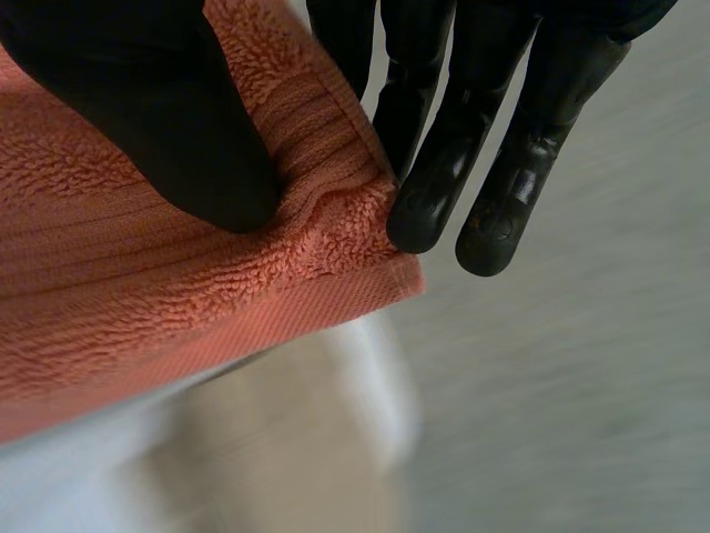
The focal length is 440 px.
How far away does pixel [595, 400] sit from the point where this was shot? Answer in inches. About 22.7 inches.
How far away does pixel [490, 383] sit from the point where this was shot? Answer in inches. About 24.7 inches.
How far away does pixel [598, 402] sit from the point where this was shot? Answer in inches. About 22.7 inches.
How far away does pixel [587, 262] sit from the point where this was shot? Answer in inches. About 21.6 inches.
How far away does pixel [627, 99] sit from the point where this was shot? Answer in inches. About 19.6 inches.
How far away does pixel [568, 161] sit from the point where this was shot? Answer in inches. About 21.0 inches.
